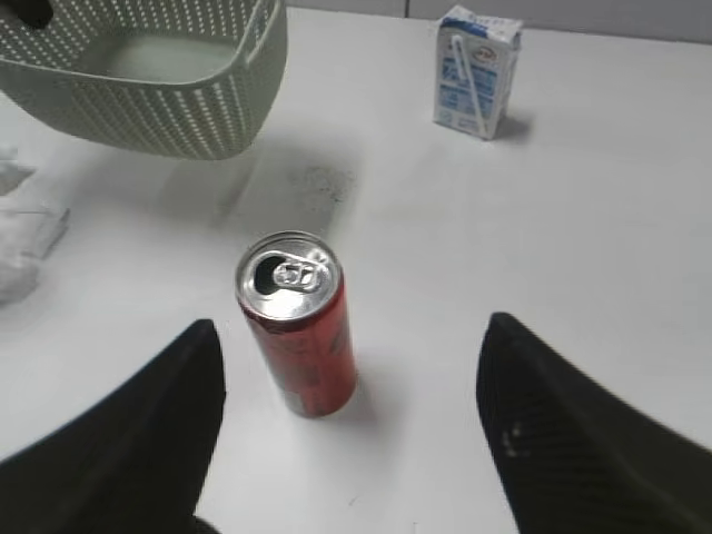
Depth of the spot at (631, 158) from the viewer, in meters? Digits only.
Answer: 0.476
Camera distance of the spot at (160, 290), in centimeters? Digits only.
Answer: 43.4
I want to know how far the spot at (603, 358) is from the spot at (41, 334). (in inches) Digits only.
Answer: 16.2
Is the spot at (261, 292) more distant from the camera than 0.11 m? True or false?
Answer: True
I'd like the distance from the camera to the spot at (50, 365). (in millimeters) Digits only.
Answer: 405
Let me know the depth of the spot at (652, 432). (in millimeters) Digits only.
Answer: 75
